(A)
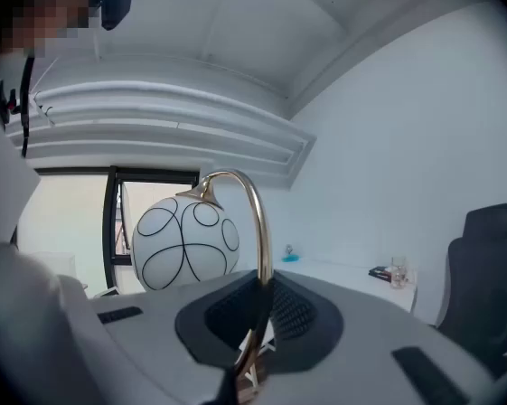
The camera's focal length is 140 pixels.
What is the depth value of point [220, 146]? 1.32 m
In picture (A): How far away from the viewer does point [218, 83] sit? 1.37 m
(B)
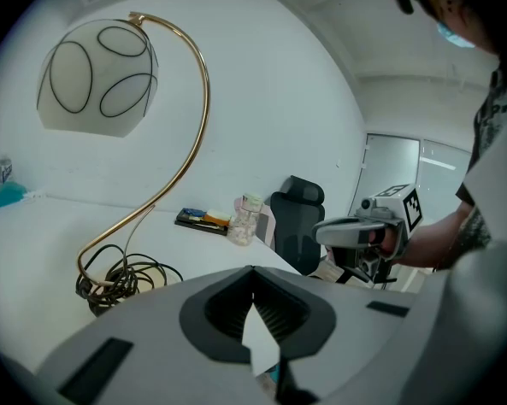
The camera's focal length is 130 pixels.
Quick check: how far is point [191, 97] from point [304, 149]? 0.79 m
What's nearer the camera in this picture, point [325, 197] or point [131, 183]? Point [131, 183]
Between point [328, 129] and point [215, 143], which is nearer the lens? Point [215, 143]
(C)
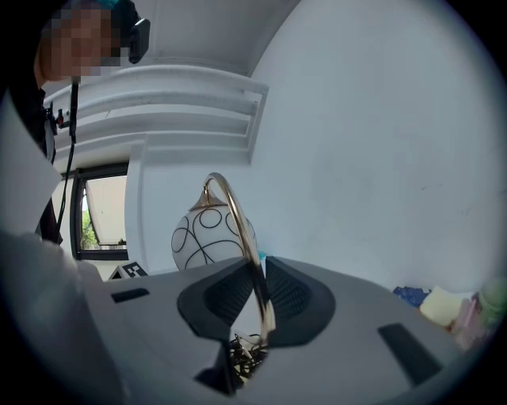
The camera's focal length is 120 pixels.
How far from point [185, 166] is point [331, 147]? 0.97 m
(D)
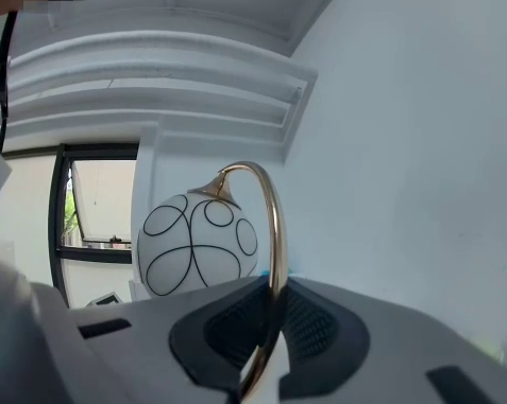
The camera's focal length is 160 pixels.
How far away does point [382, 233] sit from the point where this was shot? 0.47 m
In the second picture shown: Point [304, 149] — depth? 0.89 m
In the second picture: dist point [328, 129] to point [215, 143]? 1.03 m
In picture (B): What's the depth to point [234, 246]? 0.43 m
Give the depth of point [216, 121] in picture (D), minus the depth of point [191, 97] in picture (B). 0.67 m
